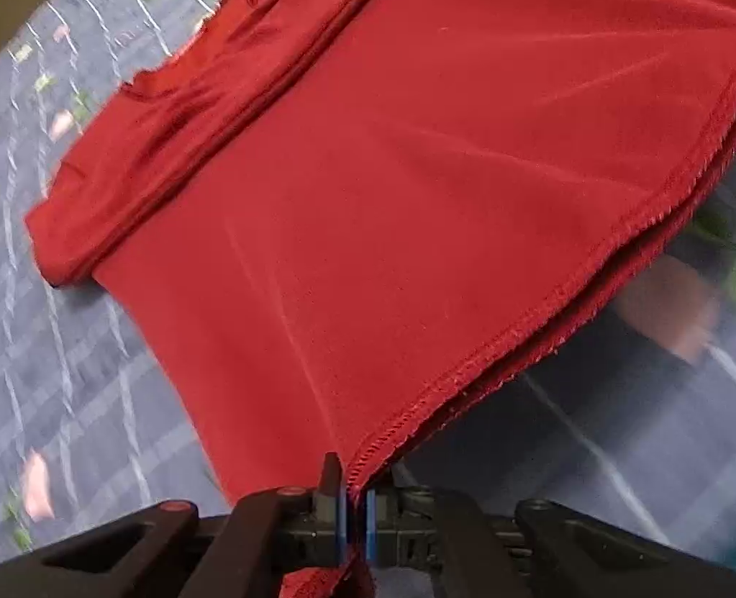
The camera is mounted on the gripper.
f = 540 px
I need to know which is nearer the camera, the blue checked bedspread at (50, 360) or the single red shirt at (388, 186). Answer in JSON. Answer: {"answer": "single red shirt"}
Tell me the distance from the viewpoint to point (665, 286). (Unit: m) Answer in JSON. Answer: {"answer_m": 0.208}
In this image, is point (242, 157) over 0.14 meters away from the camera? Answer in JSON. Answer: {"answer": true}
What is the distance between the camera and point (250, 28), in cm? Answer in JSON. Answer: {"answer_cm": 40.3}
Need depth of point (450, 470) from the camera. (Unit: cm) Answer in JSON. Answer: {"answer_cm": 21.8}
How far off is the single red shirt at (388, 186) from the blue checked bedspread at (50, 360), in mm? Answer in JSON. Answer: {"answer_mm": 301}
